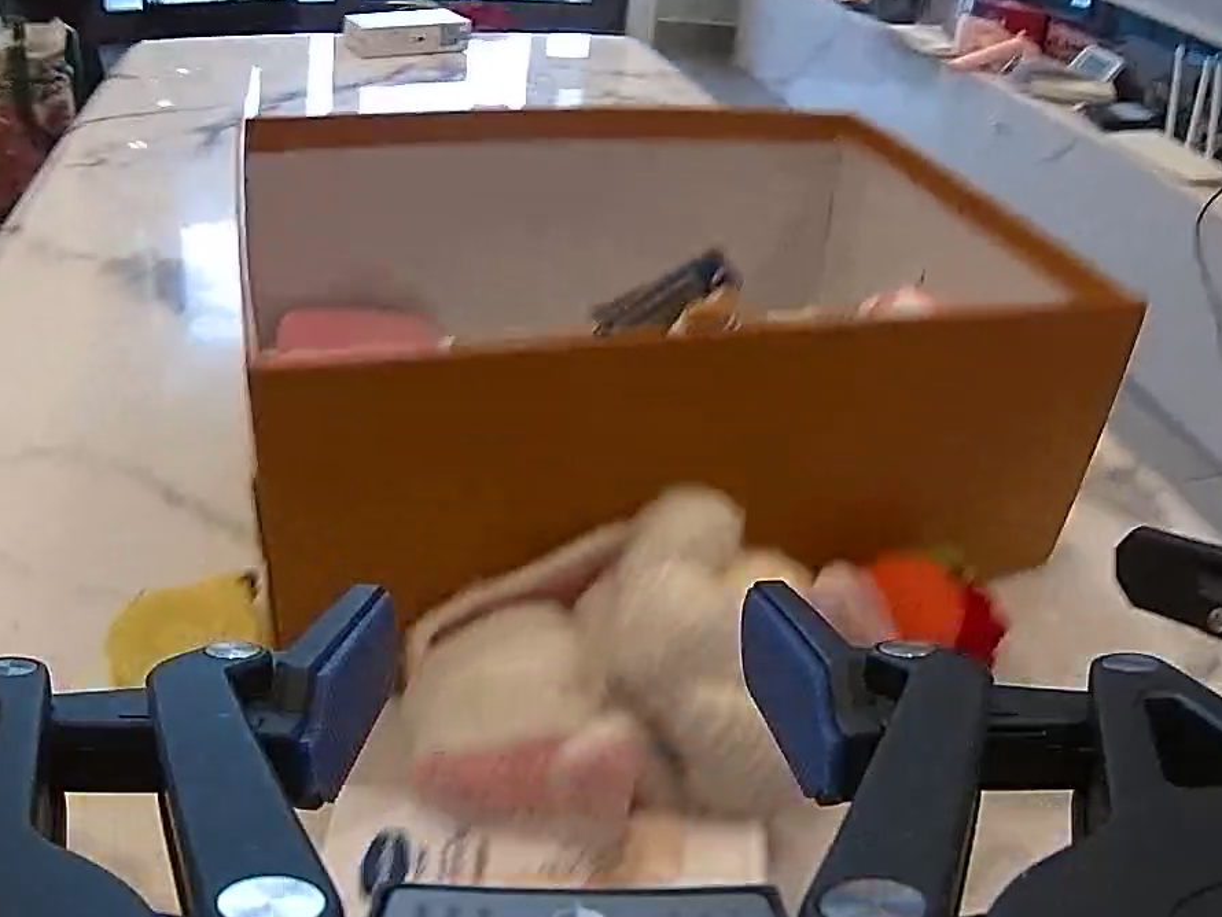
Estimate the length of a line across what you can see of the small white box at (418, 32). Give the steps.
Physical span ≈ 13.0 cm
Opposite edges: (343, 36), (471, 30)
Apparent span = √((471 - 343)² + (36 - 30)²) = 128 px
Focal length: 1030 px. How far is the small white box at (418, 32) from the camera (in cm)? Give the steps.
Depth = focal length × physical span / apparent span = 1030 × 13.0 / 128 = 104.6 cm
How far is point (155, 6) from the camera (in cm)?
252.5
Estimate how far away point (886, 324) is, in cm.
28.1
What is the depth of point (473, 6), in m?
2.918
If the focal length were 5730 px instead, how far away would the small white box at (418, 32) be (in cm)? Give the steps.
Depth = focal length × physical span / apparent span = 5730 × 13.0 / 128 = 582.0 cm
